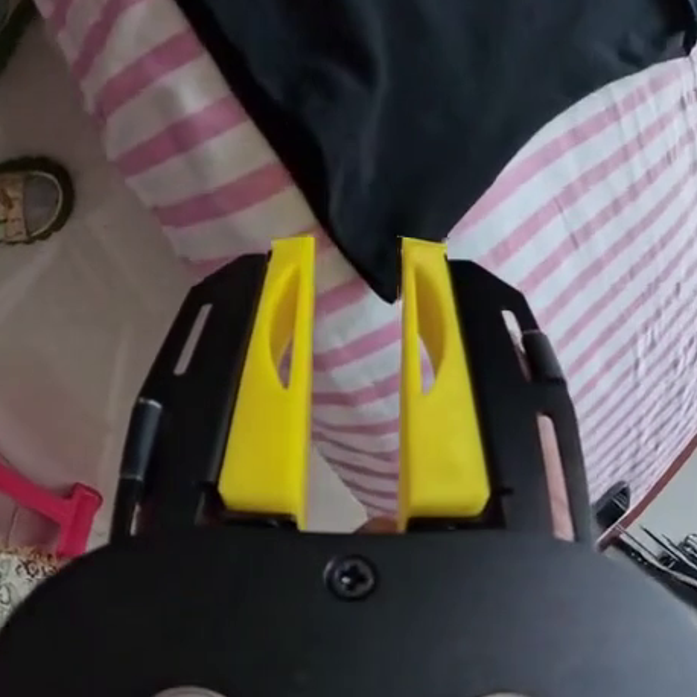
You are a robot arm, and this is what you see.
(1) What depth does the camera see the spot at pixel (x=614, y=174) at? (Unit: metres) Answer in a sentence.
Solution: The estimated depth of the spot at pixel (x=614, y=174) from the camera is 0.273 m.
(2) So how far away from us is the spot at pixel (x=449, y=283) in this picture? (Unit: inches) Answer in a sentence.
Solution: In camera coordinates, the spot at pixel (x=449, y=283) has a depth of 3.9 in.
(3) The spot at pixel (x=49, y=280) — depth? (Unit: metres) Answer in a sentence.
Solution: The distance between the lens and the spot at pixel (x=49, y=280) is 0.668 m.
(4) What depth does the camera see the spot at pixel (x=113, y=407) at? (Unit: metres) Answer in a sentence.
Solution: The depth of the spot at pixel (x=113, y=407) is 0.836 m.
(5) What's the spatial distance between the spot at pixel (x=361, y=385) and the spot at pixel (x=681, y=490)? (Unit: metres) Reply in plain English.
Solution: Straight-line distance, the spot at pixel (x=361, y=385) to the spot at pixel (x=681, y=490): 1.364 m.
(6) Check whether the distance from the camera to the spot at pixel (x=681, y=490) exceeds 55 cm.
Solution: yes
